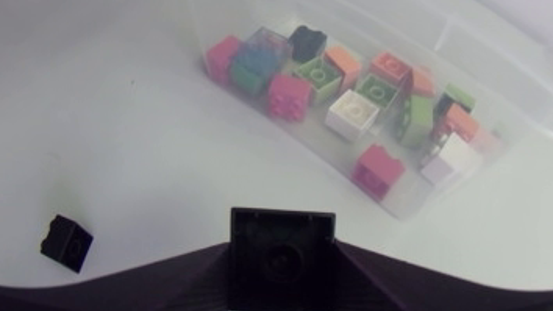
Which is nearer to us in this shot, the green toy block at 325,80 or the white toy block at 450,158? The white toy block is nearer the lens.
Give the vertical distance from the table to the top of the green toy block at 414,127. It reaches 12.2 centimetres.
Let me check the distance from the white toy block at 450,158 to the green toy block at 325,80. Somewhere around 8.5 centimetres.
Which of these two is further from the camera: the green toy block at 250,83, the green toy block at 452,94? It's the green toy block at 250,83.
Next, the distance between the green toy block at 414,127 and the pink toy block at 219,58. approx 17.4 centimetres
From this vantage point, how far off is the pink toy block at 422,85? I'd estimate 15.4 centimetres.
